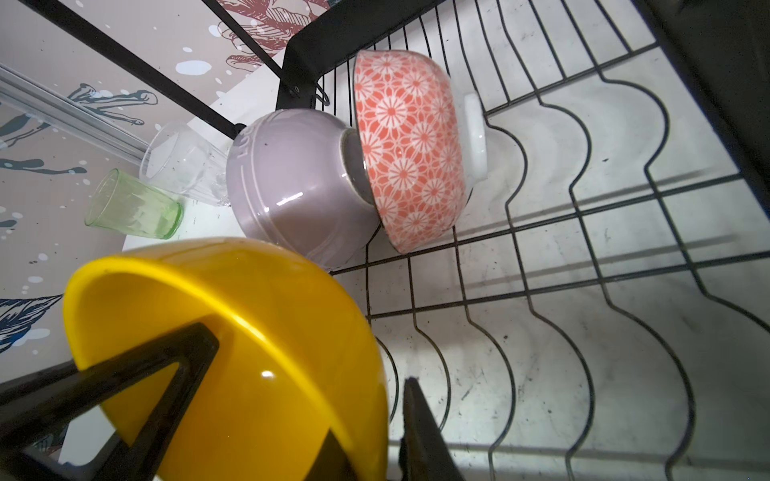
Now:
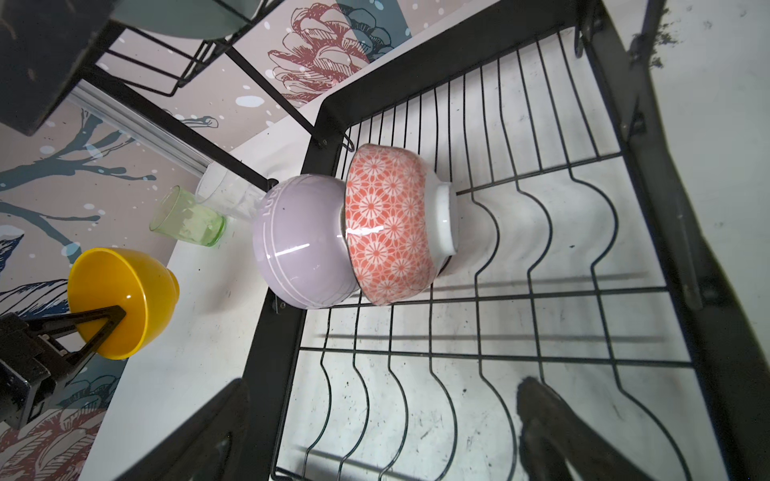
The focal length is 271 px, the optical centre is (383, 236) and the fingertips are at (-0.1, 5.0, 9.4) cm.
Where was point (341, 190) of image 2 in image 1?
[332, 122]
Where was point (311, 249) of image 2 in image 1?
[308, 197]
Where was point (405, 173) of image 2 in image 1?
[428, 70]
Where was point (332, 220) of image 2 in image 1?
[331, 156]
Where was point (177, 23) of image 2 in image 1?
out of view
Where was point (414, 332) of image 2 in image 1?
[438, 284]
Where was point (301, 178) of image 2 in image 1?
[280, 111]
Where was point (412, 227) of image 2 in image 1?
[445, 137]
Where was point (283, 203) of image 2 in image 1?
[263, 138]
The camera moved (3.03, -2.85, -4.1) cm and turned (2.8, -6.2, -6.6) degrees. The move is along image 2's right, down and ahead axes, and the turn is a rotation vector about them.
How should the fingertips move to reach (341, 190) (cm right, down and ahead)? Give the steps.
Match in image 1: (332, 122)
Lens distortion: small
Without the rotation = (332, 122) rotated by (-2.8, 6.2, 6.6) degrees = (375, 135)
Disparity in y = 135 - 190 = -55 px
Pixels from centre = 135 - 236 = -101 px
Depth = (focal length · move down - pixels from centre · move ahead) / disparity = (271 · (-2.85) - (-101) · (-4.1)) / (-55) = (-772.35 - 414.1) / (-55) = -1186.45 / (-55) = 21.6 cm
Right of the camera ≈ -3.4 cm
Down from the camera ≈ -3.4 cm
From the fingertips = (right, down, depth) - fingertips = (-3.4, -3.4, 21.6) - (-0.1, 5.0, 9.4) = (-3.3, -8.4, 12.2) cm
Between the fingers? no
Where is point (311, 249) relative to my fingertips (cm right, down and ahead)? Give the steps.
Match in image 1: (308, 197)
Lens distortion: small
Without the rotation = (308, 197) rotated by (-2.8, 6.2, 6.6) degrees = (343, 205)
Disparity in y = 205 - 249 = -44 px
Pixels from centre = 205 - 236 = -31 px
Depth = (focal length · move down - pixels from centre · move ahead) / disparity = (271 · (-2.85) - (-31) · (-4.1)) / (-44) = (-772.35 - 127.1) / (-44) = -899.45 / (-44) = 20.4 cm
Right of the camera = (x - centre x) · depth / focal length = (311 - 383) · 20.4 / 271 = -5.4 cm
Down from the camera = (y - centre y) · depth / focal length = (249 - 236) · 20.4 / 271 = 1.0 cm
From the fingertips = (right, down, depth) - fingertips = (-5.4, 1.0, 20.4) - (-0.1, 5.0, 9.4) = (-5.3, -4.0, 11.0) cm
Between the fingers? no
